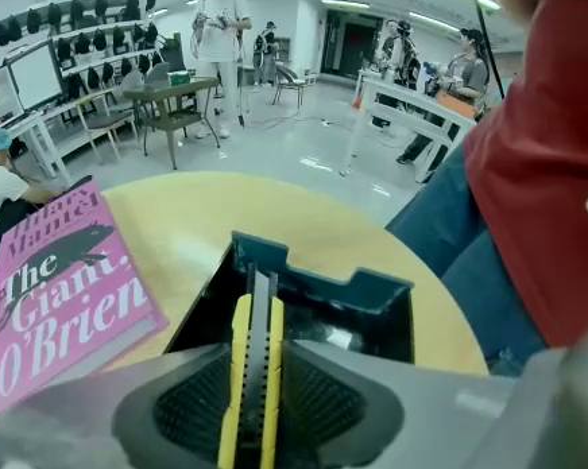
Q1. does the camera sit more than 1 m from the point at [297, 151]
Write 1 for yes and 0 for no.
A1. 1

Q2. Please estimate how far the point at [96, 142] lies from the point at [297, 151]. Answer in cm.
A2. roughly 271.4 cm

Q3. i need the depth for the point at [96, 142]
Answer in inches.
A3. About 71.5 in from the camera.

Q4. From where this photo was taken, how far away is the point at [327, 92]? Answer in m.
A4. Roughly 3.906 m.

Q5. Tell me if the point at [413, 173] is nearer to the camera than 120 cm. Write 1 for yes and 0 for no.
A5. 0

